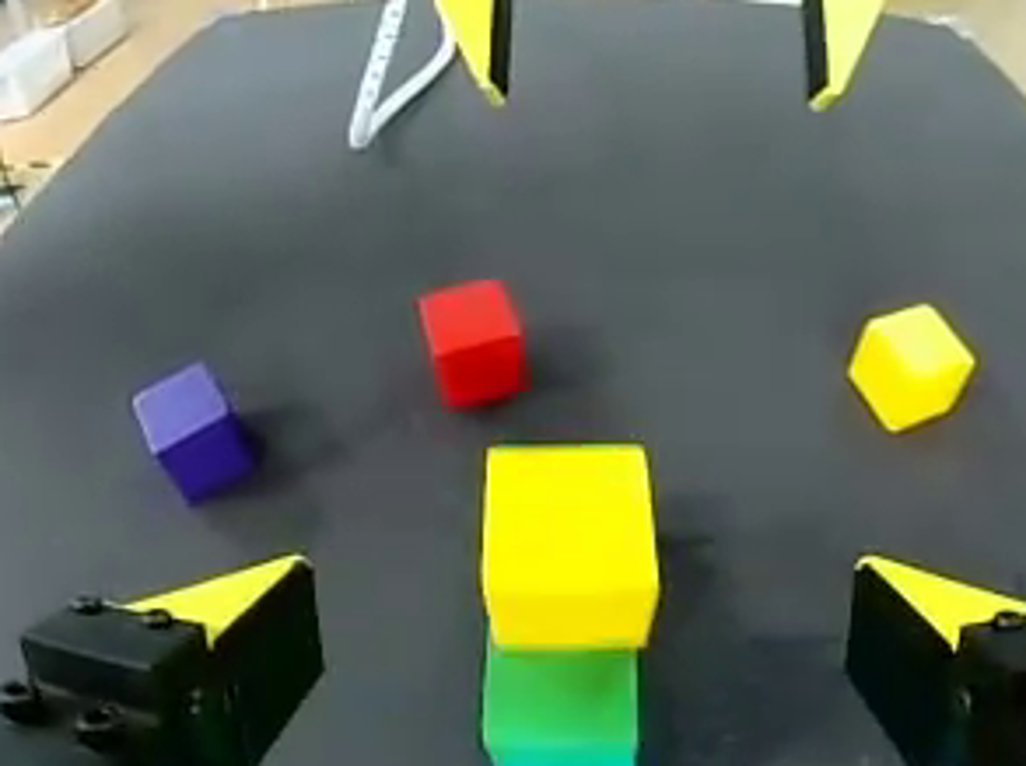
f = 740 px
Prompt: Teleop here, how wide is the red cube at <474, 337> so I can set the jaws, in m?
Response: 0.030

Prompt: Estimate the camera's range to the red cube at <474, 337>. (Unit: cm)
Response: 24.5

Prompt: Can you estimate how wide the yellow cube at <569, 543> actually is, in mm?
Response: 29

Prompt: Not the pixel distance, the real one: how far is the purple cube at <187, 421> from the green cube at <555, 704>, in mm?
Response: 155

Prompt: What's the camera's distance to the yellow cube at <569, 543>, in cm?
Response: 12.4

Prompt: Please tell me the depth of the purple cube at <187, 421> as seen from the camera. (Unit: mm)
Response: 209

